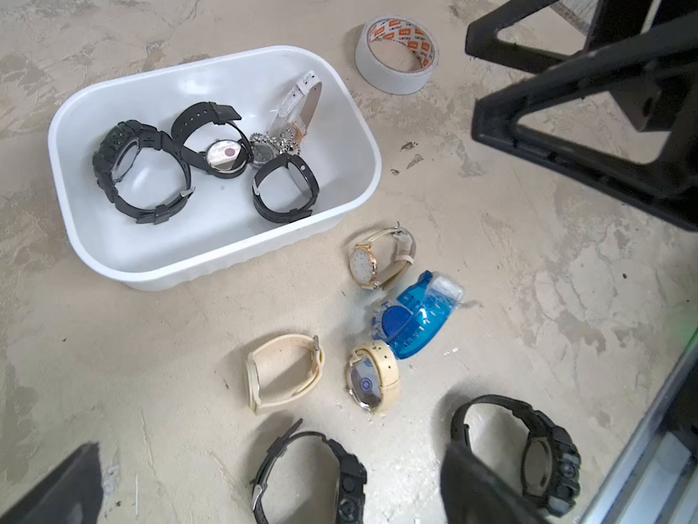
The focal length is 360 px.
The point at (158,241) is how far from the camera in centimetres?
27.6
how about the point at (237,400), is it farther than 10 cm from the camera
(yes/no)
yes
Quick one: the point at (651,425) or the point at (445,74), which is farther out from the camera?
point at (445,74)
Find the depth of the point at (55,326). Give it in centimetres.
23.1
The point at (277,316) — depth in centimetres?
29.1
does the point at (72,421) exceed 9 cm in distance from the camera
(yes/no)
yes
